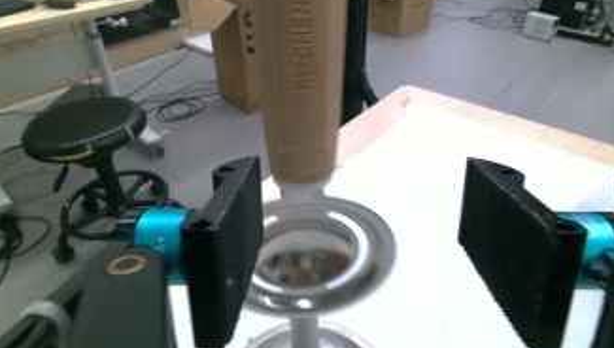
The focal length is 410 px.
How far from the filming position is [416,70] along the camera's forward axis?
2535 mm

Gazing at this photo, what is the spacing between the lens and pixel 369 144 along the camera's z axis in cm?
65.9

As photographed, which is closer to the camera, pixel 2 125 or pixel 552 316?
pixel 552 316

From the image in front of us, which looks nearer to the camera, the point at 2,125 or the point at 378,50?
the point at 2,125

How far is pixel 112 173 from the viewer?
4.050 feet

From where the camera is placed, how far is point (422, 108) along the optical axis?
2.453 feet

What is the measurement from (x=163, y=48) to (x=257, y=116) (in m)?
1.183

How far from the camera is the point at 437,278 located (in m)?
0.435

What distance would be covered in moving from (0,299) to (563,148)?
4.846 feet

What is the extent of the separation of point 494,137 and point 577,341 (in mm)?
363

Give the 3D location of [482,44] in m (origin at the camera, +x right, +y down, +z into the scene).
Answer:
(1.276, -0.939, 2.904)

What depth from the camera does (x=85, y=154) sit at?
1.057 m

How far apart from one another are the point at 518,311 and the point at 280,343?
12.99 inches

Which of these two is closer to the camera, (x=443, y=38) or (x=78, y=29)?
(x=78, y=29)

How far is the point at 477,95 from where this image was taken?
2255 mm

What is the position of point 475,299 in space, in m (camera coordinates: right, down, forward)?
(0.172, 0.128, 0.412)

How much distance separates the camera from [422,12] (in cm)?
312.0
